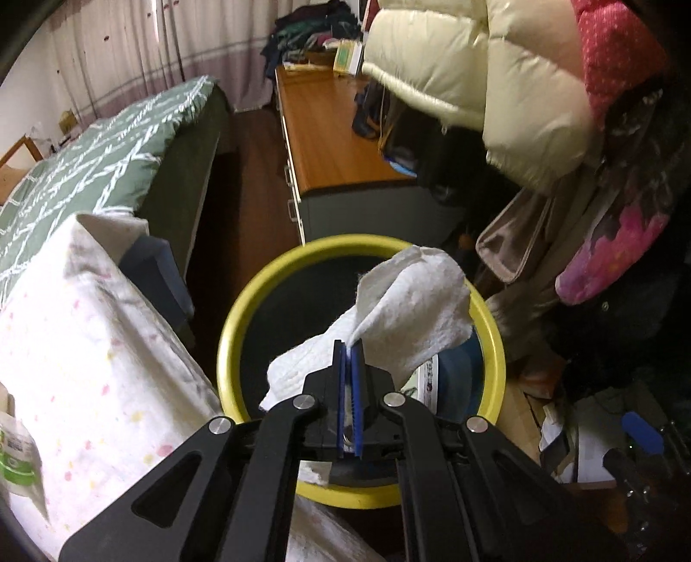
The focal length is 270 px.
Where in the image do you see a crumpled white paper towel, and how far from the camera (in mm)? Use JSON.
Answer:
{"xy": [410, 307], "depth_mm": 126}

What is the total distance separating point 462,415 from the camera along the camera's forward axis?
0.639 feet

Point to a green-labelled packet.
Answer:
[17,458]

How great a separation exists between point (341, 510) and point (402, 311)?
171 millimetres

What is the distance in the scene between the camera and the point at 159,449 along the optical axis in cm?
10.1

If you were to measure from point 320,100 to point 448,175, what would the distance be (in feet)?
2.468

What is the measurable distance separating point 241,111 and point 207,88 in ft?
3.749

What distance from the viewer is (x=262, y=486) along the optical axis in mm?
44

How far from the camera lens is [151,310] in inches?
8.97

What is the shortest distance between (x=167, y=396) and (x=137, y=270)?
0.962ft

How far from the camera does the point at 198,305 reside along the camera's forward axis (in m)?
1.027

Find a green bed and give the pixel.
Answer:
(107, 143)

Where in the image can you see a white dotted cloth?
[87, 354]

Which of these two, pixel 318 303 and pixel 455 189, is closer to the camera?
pixel 318 303

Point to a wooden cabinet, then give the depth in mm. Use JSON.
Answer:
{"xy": [328, 138], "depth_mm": 620}

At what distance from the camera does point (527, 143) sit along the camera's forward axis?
0.158 m

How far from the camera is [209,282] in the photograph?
1095mm

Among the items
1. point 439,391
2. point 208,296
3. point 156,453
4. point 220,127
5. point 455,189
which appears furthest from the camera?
point 220,127

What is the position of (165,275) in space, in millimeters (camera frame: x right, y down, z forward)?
(-318, -16, 399)

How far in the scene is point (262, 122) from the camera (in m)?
2.016

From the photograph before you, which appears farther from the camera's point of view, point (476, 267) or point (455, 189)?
point (476, 267)

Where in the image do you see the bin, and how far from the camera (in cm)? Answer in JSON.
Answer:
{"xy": [492, 360], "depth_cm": 19.0}

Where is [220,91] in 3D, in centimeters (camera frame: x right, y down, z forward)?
(-86.8, -136.9, 136.3)
